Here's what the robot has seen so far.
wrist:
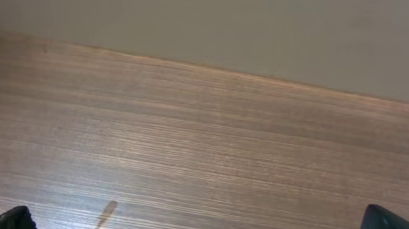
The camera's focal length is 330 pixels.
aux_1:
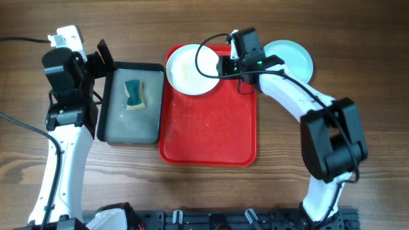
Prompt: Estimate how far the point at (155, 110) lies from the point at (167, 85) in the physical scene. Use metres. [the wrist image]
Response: 0.052 meters

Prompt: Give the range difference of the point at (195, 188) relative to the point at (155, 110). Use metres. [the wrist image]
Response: -0.075 meters

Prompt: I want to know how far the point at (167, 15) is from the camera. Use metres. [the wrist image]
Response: 0.460 meters

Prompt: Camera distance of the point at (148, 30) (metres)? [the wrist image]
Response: 0.488 meters

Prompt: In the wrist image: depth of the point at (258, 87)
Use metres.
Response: 0.486 meters

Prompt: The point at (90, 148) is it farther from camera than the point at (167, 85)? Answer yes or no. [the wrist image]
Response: no

